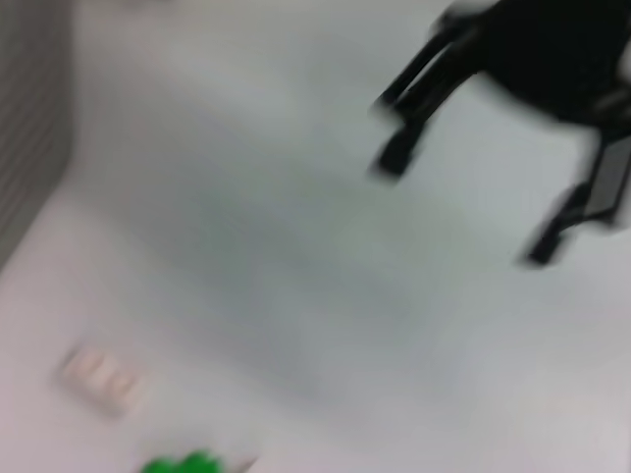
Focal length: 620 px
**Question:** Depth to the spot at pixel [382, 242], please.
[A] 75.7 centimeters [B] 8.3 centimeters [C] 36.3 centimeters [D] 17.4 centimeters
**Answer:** C

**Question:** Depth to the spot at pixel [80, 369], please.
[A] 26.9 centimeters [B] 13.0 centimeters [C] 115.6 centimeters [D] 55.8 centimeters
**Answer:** A

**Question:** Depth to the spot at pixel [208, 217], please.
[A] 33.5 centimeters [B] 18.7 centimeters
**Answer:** A

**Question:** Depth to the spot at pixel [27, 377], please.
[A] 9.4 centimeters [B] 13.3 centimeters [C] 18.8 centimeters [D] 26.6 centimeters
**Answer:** D

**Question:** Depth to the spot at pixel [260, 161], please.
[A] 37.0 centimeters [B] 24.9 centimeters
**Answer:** A

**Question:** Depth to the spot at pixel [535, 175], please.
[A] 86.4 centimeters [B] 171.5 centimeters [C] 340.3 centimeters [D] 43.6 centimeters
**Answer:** D

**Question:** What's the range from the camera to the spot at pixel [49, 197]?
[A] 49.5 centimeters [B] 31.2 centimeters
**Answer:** B

